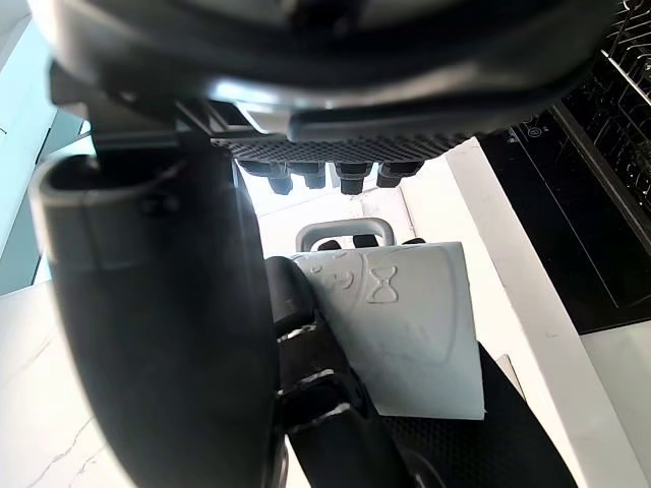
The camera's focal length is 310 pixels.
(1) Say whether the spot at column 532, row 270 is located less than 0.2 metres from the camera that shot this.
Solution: nope
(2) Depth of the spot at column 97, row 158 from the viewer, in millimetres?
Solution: 49 millimetres
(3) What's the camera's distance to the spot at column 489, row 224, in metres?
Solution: 0.320 metres
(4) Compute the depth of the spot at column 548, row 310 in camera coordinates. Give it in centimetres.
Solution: 26.9 centimetres
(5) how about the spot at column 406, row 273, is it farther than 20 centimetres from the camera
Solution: nope
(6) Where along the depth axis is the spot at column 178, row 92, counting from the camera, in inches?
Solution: 1.9 inches
